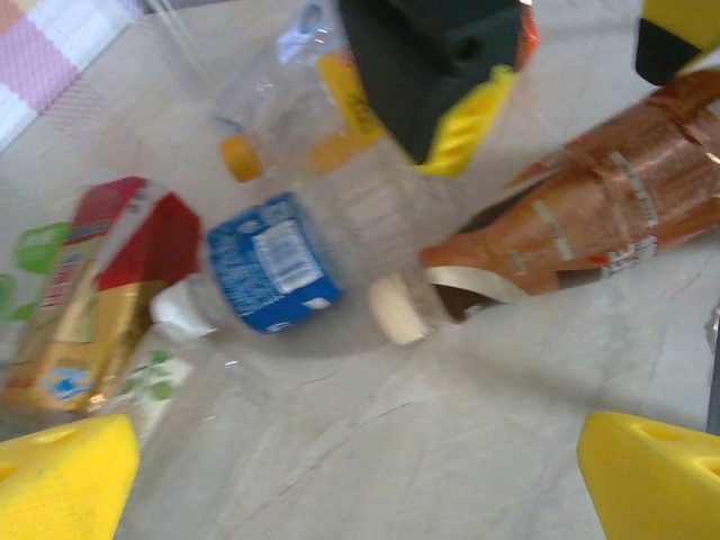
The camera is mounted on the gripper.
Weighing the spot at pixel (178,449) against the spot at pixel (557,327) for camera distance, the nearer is the spot at pixel (557,327).
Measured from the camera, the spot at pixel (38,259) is 26.5cm away.
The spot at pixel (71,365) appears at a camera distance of 20.1cm.
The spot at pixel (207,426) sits 22.6cm from the camera.
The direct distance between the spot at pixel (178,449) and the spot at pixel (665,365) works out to 22.4cm.
